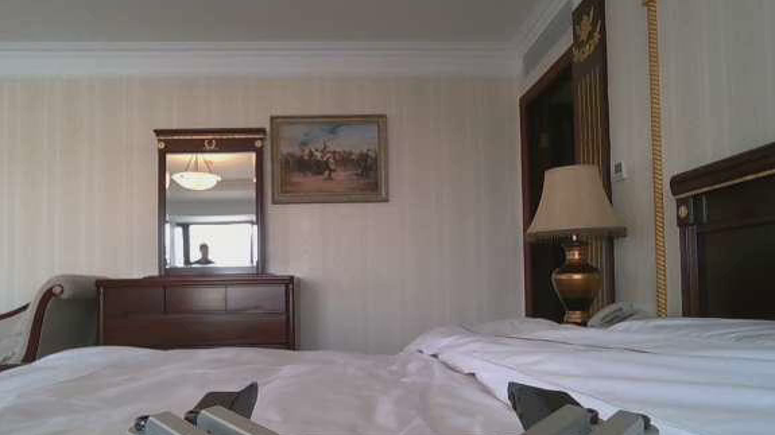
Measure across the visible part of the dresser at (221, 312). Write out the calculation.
Actual size ≈ 111.6 cm
Edges: (99, 312), (294, 312)
Size in the image = 294 − 99 = 195 px
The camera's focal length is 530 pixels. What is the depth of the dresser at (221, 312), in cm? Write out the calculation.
Depth = focal length × actual size / size in the image = 530 × 111.6 / 195 = 303.3 cm
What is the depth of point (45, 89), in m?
3.475
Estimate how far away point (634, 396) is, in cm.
57.5
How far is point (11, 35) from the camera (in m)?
3.311
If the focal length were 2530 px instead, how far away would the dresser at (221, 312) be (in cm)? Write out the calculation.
Depth = focal length × actual size / size in the image = 2530 × 111.6 / 195 = 1447.9 cm
